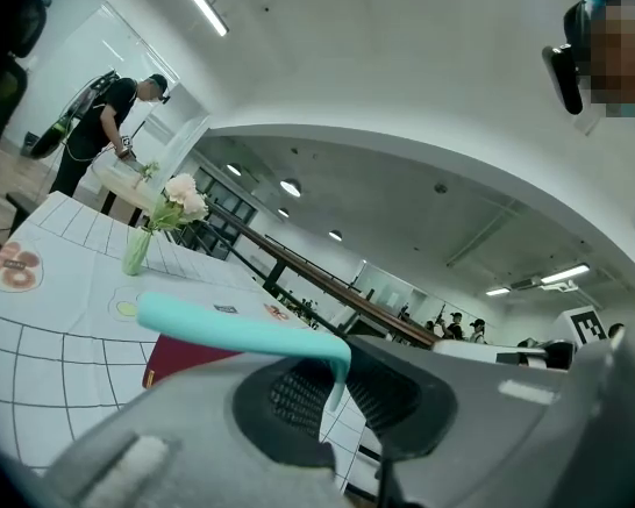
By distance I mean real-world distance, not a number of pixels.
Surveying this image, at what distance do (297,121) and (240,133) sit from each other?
1.38 m

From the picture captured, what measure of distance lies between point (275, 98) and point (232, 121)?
840 mm

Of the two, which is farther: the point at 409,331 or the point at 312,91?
the point at 312,91

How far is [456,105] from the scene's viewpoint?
97.7 centimetres

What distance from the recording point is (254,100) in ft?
8.14

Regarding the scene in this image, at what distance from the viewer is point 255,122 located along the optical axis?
202.0cm

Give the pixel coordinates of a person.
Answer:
(107, 121)

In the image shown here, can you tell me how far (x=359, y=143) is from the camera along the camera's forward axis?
1.38 meters

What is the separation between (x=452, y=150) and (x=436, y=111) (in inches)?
21.31

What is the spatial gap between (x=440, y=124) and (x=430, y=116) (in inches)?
5.41

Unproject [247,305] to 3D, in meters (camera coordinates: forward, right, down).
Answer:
(0.656, -0.275, 0.198)

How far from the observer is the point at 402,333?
2.556ft

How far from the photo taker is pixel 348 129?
4.307ft

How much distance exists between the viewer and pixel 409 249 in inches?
191.88

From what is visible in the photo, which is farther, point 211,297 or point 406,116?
point 406,116

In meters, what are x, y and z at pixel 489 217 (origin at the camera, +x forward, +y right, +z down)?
(2.277, 3.051, -0.652)

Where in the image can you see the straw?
[236,331]

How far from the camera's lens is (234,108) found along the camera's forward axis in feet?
8.99

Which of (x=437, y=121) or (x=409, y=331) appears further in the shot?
(x=437, y=121)
